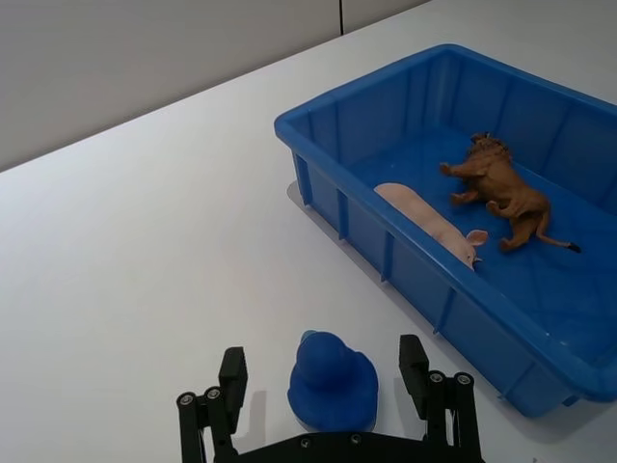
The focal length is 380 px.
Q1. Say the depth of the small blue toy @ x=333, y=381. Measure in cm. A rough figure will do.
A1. about 17cm

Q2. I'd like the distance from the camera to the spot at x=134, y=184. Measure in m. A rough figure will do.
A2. about 0.34m

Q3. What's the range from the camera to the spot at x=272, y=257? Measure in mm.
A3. about 274mm

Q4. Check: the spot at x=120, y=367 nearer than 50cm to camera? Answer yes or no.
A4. yes

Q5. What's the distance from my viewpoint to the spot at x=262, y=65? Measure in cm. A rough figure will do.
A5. about 49cm

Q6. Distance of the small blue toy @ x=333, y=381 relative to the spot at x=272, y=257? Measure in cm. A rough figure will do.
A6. about 12cm

